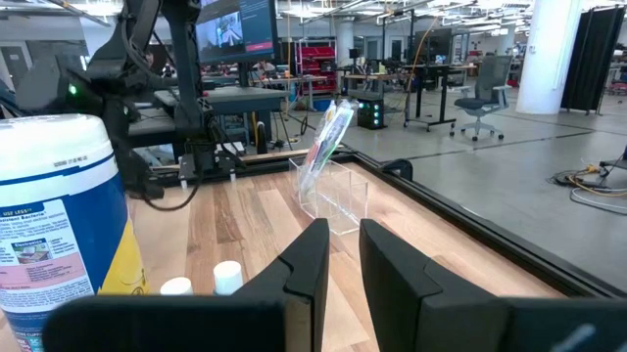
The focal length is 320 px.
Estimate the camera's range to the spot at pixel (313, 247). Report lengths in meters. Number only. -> 0.081
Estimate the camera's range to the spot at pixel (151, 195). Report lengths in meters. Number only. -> 0.479
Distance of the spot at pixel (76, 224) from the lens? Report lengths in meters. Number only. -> 0.248
